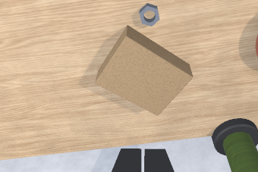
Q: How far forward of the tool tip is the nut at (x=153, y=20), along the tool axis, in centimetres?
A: It's 29.9 cm.
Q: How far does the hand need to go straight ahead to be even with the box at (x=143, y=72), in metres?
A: Looks like 0.267 m.
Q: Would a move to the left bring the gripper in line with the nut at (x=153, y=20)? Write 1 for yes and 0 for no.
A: 0
